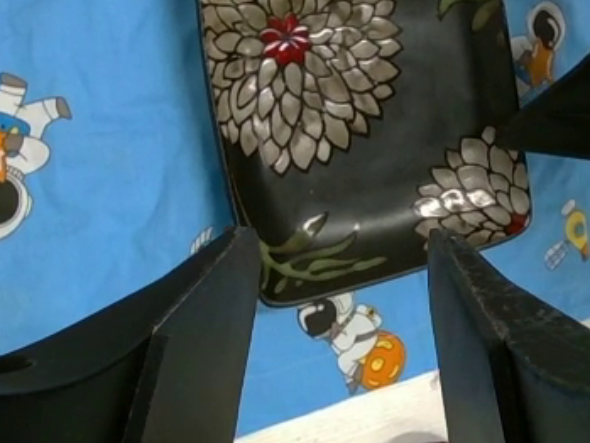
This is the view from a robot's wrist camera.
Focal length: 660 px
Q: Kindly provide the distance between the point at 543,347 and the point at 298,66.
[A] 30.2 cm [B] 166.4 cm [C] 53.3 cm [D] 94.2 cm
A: A
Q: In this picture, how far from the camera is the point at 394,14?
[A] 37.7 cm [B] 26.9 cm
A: A
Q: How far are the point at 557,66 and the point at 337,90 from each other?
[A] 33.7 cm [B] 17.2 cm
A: B
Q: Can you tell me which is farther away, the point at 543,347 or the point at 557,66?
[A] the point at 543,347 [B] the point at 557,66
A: B
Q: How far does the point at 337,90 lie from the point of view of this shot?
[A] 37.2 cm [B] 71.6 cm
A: A
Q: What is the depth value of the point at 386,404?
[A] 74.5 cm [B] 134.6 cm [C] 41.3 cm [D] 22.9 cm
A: C
